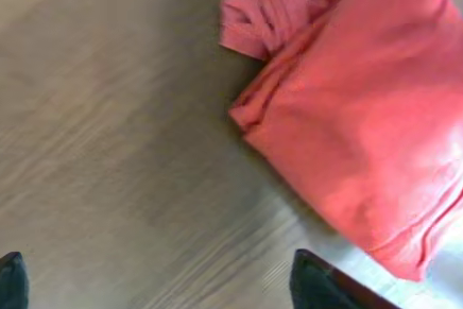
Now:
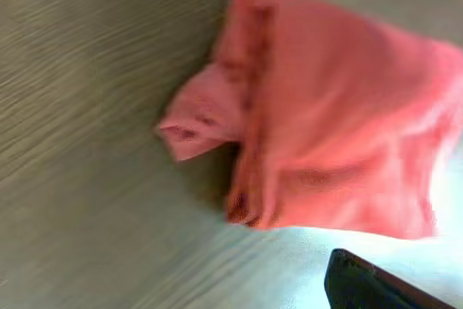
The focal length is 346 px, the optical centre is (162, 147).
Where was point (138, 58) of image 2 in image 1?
[126, 69]
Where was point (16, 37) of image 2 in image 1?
[13, 68]
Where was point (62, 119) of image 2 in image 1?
[62, 136]
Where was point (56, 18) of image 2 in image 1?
[45, 45]
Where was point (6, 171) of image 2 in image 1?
[19, 187]
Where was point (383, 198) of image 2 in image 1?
[406, 179]
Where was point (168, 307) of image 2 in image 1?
[185, 302]
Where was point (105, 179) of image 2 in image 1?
[109, 186]
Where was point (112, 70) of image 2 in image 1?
[102, 84]
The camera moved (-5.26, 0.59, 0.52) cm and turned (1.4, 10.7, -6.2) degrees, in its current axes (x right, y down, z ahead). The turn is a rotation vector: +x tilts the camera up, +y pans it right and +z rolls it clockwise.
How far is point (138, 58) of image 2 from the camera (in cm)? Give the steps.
Match in image 1: (126, 69)
Lens distortion: small
Without the rotation = (126, 69) rotated by (-1.4, -10.7, 6.2) degrees = (68, 68)
Parallax in x = 68 - 138 = -70 px
Pixels from centre = 68 - 162 = -94 px
Depth = (focal length * move right - pixels from centre * move ahead) / parallax = (346 * (-5.26) - (-94) * 0.52) / (-70) = (-1819.96 - (-48.88)) / (-70) = -1771.08 / (-70) = 25.3 cm
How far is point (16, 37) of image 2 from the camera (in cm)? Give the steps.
Match in image 1: (13, 68)
Lens distortion: small
Without the rotation = (13, 68) rotated by (-1.4, -10.7, 6.2) degrees = (-60, 48)
Parallax in x = -60 - 16 = -76 px
Pixels from centre = -60 - 162 = -222 px
Depth = (focal length * move right - pixels from centre * move ahead) / parallax = (346 * (-5.26) - (-222) * 0.52) / (-76) = (-1819.96 - (-115.44)) / (-76) = -1704.52 / (-76) = 22.4 cm
